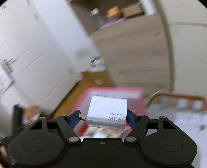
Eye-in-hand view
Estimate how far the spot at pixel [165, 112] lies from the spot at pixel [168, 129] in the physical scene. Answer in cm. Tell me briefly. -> Around 62.9 centimeters.
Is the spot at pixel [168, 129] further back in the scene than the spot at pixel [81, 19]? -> no
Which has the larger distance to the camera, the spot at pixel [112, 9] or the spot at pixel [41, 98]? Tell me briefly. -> The spot at pixel [41, 98], I'd say.
